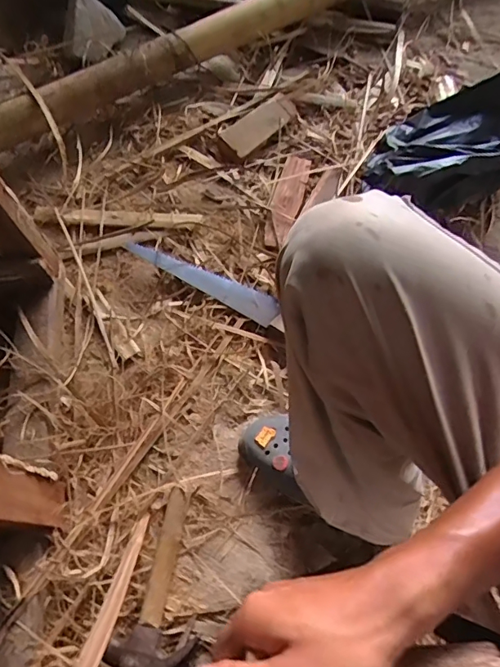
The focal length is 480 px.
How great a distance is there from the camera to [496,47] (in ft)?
3.741

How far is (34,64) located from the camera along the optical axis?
1003 mm

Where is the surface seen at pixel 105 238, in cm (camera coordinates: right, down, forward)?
(-25.5, -16.9, 85.4)

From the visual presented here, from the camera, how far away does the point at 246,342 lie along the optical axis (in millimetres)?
777

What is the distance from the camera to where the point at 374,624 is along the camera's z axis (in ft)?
0.853

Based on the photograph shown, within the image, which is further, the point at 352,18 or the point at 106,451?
the point at 352,18

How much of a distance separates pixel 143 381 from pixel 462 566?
1.832 feet

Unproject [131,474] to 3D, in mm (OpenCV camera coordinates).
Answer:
(-171, 202, 692)

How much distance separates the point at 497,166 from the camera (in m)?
0.848

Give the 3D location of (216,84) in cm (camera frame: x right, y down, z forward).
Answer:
(-6.8, -51.5, 99.7)

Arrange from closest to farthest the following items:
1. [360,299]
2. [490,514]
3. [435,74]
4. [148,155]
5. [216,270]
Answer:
[490,514] < [360,299] < [216,270] < [148,155] < [435,74]

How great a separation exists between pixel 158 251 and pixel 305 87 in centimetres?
50.9

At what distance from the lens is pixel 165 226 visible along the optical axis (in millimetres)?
866

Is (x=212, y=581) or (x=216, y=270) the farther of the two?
(x=216, y=270)

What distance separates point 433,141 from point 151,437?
743 millimetres

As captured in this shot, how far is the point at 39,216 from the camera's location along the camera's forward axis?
88.5 centimetres

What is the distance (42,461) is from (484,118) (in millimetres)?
955

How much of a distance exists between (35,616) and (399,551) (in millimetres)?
507

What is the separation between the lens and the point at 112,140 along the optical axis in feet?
3.131

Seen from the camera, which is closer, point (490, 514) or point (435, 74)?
point (490, 514)

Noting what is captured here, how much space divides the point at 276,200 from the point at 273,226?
0.171ft

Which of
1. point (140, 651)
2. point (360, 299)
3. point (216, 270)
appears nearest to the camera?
point (360, 299)

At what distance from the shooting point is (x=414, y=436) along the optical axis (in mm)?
359
